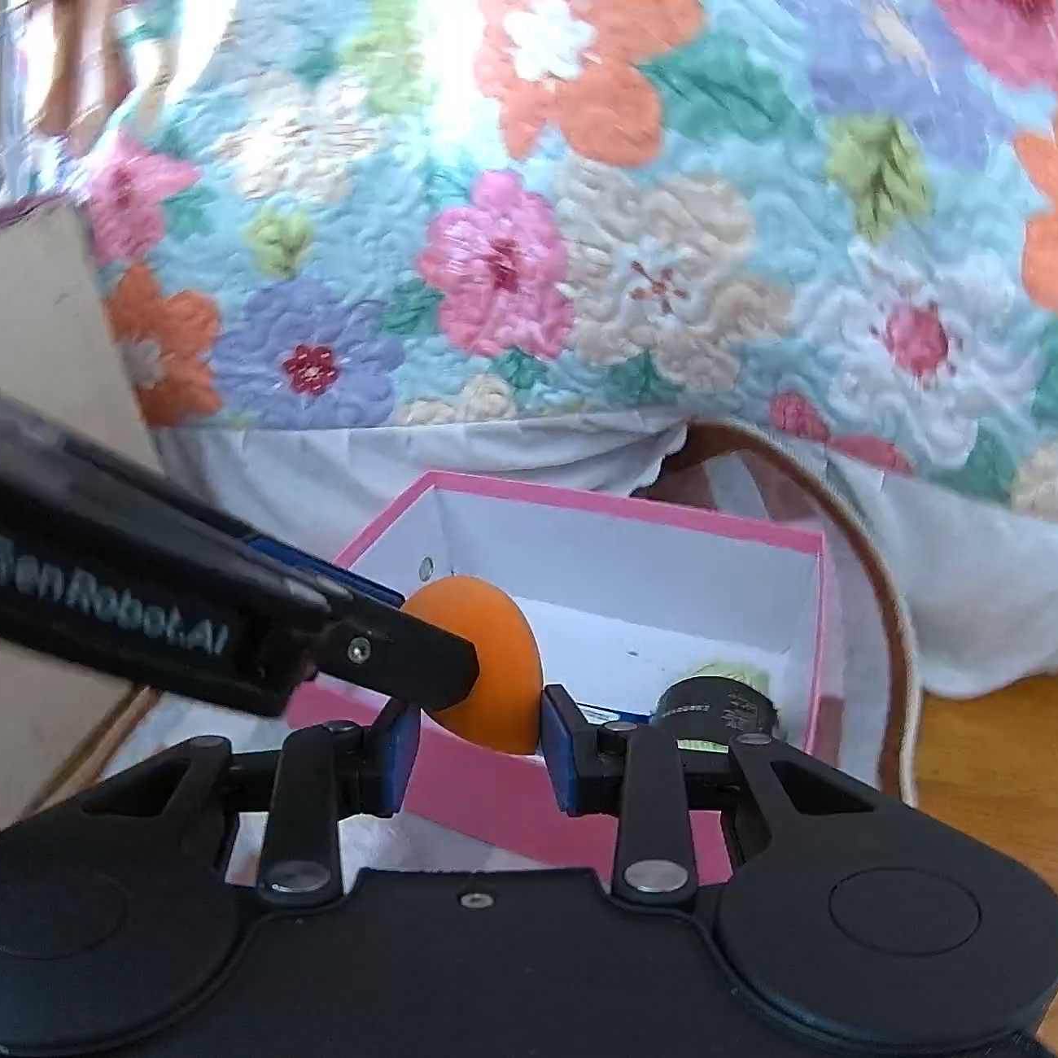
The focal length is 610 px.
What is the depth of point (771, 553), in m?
0.353
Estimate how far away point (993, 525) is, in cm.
26.6
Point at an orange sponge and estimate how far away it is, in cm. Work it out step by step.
Pixel: (496, 684)
Opposite edges: (456, 575), (502, 750)
Size in the image = sqrt((502 - 456)^2 + (750 - 575)^2) = 181 px
Physical size ≈ 4.5 cm
Distance from the camera = focal length * physical size / size in the image = 610 * 4.5 / 181 = 15.2 cm
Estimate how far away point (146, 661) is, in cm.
7.0
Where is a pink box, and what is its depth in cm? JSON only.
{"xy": [819, 636], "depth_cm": 27.2}
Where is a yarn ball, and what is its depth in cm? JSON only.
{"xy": [718, 699], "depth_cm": 29.3}
